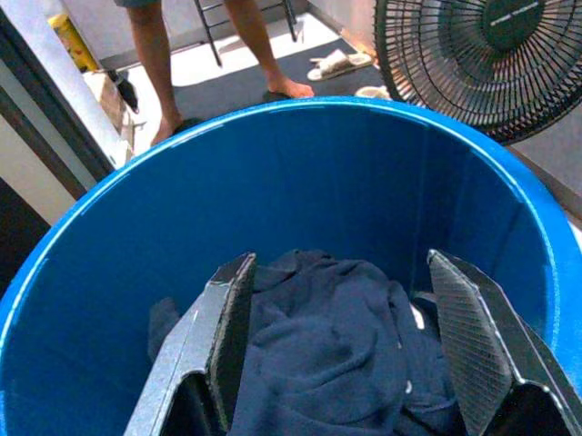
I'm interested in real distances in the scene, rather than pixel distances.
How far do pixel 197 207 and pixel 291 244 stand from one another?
0.097m

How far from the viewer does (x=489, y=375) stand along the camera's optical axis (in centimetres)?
7.3

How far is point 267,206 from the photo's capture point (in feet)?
1.107

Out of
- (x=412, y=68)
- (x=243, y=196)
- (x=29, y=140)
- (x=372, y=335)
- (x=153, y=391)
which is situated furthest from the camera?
(x=29, y=140)

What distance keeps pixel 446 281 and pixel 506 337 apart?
27 mm

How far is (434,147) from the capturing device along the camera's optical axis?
0.781 ft

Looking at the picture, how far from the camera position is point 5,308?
7.99 inches

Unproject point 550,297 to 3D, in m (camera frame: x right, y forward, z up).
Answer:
(0.103, 0.147, -0.031)

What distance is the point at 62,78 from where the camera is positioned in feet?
3.157

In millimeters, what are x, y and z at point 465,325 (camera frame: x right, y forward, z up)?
(39, 85, -25)

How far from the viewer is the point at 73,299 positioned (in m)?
0.242

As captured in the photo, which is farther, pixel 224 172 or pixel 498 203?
pixel 224 172

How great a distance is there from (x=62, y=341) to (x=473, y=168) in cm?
26.8

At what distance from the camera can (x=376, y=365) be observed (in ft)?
0.806

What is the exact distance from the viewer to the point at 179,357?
0.230 ft

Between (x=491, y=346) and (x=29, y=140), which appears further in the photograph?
(x=29, y=140)

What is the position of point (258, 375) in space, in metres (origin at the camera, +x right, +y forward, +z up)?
(-0.025, 0.256, -0.109)

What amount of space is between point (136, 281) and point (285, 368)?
0.135 metres

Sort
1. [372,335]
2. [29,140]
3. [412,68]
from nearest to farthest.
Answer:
[372,335] < [412,68] < [29,140]

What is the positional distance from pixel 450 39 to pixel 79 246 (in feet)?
1.530

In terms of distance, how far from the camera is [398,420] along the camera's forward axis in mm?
220

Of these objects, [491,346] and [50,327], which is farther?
[50,327]

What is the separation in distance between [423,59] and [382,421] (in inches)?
17.28
